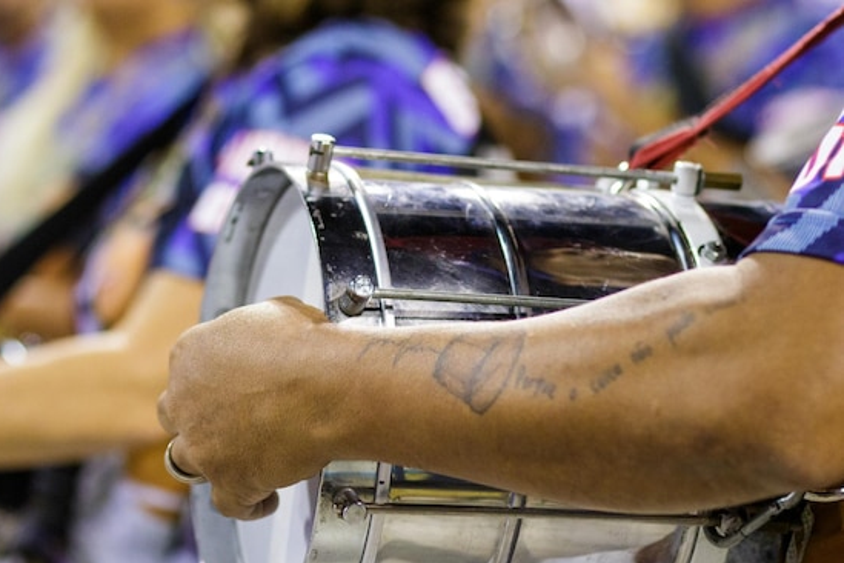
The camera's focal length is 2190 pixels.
[INFO] shallower of the blue patterned shirt seen at (308, 103) and the white drumhead: the white drumhead
